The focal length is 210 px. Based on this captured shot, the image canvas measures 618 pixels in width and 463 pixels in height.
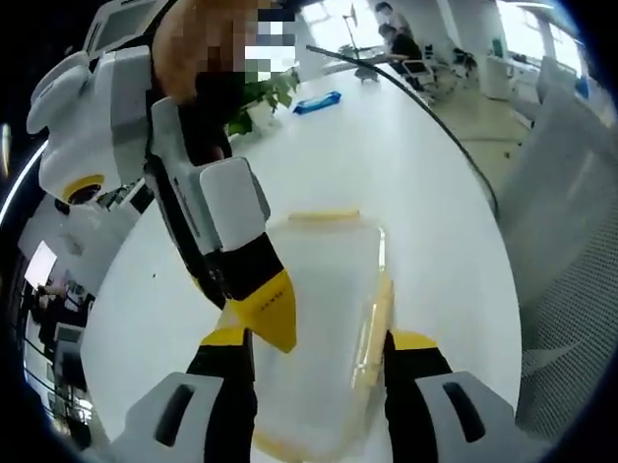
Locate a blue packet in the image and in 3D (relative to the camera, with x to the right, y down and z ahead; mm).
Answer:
(318,101), at (30, -467, 648)

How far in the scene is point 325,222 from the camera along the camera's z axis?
0.879ft

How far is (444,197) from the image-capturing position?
220mm

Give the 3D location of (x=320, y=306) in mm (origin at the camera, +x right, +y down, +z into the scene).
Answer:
(11, 73, 196)

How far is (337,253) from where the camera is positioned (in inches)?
9.06

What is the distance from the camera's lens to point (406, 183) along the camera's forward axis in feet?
0.853

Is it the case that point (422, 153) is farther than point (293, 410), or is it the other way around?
point (422, 153)

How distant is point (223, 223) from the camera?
66 mm

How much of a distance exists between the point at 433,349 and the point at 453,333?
3.72 inches

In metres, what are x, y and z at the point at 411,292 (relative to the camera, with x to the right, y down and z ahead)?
(0.093, 0.056, 0.169)

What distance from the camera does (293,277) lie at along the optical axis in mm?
231

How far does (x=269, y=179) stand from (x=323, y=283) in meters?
0.270

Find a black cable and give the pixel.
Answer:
(428, 111)

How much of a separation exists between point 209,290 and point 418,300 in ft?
0.576

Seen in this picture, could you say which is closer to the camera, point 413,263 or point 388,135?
point 413,263

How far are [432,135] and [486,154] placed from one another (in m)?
1.737

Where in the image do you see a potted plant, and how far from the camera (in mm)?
(256,99), 573 mm

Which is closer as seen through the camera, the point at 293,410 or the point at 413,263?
the point at 293,410

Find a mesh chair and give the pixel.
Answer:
[571, 252]

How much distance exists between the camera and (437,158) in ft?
0.881

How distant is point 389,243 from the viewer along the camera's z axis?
212mm

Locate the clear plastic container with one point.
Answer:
(325,291)
